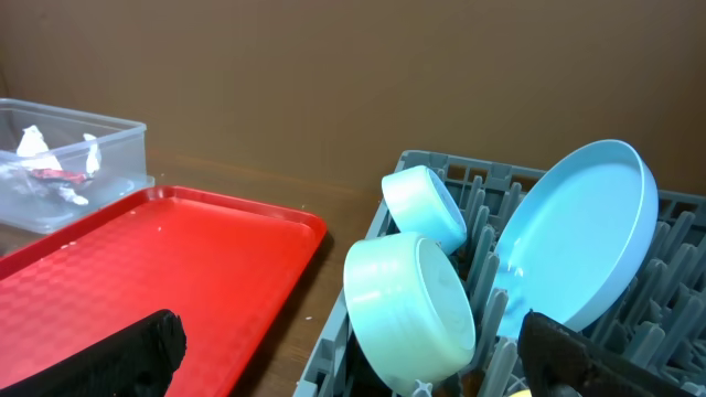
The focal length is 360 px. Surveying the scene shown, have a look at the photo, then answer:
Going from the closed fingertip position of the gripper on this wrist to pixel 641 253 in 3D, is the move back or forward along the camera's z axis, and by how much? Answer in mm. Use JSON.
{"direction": "forward", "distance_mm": 123}

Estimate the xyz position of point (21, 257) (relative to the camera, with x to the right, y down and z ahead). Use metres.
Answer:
(-0.356, 0.065, 0.384)

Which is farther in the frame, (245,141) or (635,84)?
(245,141)

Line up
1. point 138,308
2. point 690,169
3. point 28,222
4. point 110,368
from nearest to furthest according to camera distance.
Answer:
point 110,368
point 138,308
point 28,222
point 690,169

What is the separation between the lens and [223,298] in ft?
1.209

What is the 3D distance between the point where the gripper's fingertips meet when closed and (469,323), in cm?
19.7

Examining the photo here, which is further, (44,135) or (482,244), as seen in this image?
(44,135)

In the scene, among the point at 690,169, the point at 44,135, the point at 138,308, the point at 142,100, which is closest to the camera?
the point at 138,308

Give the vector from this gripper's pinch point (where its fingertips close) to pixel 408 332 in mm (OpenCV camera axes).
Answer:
(36, 47, 122)

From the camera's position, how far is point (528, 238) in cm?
38.0

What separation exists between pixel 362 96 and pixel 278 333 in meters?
0.402

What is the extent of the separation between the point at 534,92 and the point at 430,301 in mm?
431

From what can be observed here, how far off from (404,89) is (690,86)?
0.376 meters

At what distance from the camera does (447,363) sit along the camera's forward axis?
0.221 metres

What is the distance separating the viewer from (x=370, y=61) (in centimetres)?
56.9

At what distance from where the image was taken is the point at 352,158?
64.1 cm

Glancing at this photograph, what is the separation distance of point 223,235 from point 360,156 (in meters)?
0.275

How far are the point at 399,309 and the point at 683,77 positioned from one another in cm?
52.7

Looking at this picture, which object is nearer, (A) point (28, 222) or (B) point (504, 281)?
(B) point (504, 281)

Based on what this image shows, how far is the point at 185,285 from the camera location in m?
0.381

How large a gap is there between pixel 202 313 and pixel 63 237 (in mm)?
227

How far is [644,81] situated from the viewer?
0.478m

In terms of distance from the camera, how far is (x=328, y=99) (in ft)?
2.010

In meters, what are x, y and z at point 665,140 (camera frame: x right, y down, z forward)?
(0.443, -0.080, 0.496)

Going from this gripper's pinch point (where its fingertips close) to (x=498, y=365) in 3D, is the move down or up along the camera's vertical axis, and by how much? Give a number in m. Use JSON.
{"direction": "down", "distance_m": 0.075}

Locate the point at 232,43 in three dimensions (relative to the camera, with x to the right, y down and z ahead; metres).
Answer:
(-0.205, -0.270, 0.623)

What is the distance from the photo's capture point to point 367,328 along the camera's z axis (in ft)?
0.729
